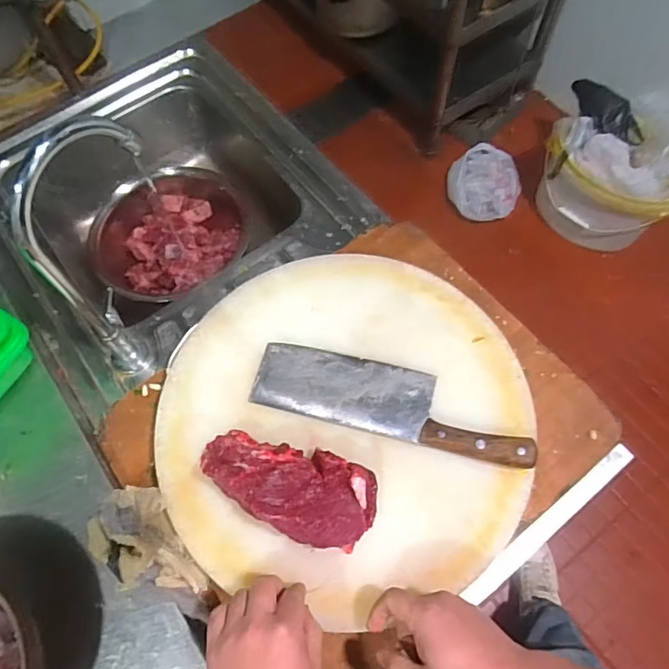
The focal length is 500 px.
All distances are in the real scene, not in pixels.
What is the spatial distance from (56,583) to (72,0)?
2389 mm

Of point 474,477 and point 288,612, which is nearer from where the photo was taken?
point 288,612

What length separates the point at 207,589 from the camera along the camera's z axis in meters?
0.519

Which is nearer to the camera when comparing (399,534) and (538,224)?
(399,534)

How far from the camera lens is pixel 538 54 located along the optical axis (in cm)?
172.1

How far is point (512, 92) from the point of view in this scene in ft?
5.935

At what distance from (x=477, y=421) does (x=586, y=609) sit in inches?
43.45

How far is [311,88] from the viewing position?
209.8cm

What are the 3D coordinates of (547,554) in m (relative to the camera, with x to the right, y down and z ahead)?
(0.540, 0.558, 1.271)

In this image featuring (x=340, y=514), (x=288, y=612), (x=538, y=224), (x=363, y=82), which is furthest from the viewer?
(x=363, y=82)

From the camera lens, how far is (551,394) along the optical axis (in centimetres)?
61.5

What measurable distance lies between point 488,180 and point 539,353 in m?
1.224

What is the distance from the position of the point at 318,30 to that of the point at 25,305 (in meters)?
1.758

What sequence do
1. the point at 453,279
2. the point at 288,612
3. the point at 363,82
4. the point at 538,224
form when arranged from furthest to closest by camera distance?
1. the point at 363,82
2. the point at 538,224
3. the point at 453,279
4. the point at 288,612

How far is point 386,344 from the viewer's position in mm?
596

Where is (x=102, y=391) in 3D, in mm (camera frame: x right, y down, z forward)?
(-310, 76, 669)

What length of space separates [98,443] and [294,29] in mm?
2113

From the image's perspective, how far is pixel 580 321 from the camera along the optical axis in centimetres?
174.7

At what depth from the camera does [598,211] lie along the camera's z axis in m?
1.531

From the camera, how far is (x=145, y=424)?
1.985 feet

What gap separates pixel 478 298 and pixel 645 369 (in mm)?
1227

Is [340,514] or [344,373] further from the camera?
[344,373]

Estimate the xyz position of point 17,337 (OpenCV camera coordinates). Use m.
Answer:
(-0.360, 0.003, 0.569)
